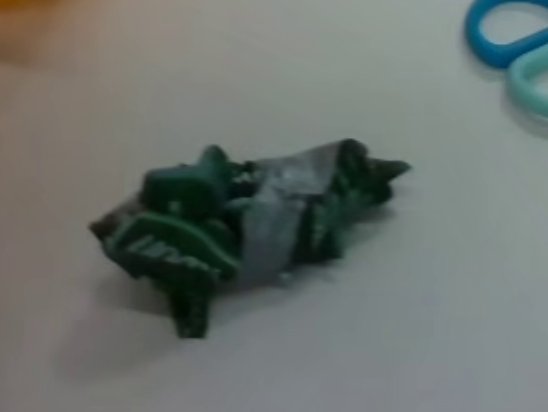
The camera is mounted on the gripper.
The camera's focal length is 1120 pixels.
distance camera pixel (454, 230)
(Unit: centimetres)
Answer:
approx. 29.1 centimetres
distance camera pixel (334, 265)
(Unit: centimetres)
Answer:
approx. 28.7 centimetres
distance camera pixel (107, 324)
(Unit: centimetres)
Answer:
approx. 28.0 centimetres
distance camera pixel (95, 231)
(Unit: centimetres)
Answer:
approx. 26.6 centimetres
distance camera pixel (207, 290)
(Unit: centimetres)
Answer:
approx. 27.2 centimetres
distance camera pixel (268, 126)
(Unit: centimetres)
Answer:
approx. 31.2 centimetres
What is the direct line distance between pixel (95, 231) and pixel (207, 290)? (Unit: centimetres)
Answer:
approx. 3.0 centimetres
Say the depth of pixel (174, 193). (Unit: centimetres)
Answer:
approx. 26.2 centimetres
